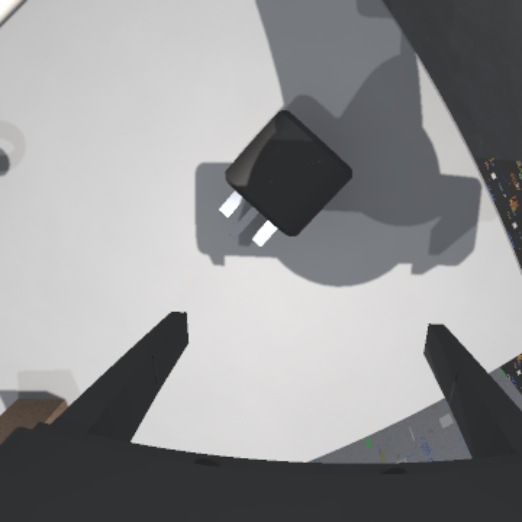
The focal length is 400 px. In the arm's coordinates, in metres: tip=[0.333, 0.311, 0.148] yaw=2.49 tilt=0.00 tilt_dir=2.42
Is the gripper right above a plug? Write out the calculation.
Plug: at (283, 179)
Where the gripper would land: (309, 278)
Error right in the picture ~ -0.013 m
Error up in the picture ~ 0.054 m
Picture right, in the arm's axes = (cos(yaw), sin(yaw)) = (cos(2.49), sin(2.49)) = (-0.795, 0.606)
Picture up, in the arm's axes = (-sin(yaw), cos(yaw)) = (-0.606, -0.795)
Move = error right * picture right + error up * picture up = -0.013 * (-0.795, 0.606) + 0.054 * (-0.606, -0.795) = (-0.022, -0.051) m
New position = tip + move = (0.333, 0.311) + (-0.022, -0.051) = (0.311, 0.260) m
Distance to move = sqrt((-0.022)**2 + (-0.051)**2) = 0.056 m
Lined up (within 0.02 m)? 0.056 >= 0.02, so no
